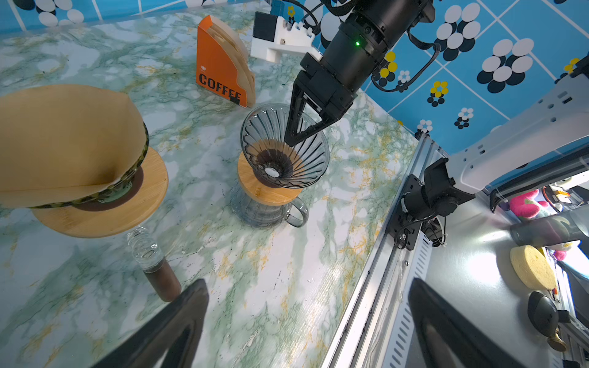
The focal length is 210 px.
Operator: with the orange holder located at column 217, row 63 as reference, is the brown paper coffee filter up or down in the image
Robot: down
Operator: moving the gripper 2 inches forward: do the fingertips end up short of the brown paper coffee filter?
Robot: yes
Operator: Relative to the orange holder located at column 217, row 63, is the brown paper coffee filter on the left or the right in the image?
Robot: left
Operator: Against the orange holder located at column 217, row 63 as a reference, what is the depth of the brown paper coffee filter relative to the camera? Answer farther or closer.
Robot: closer
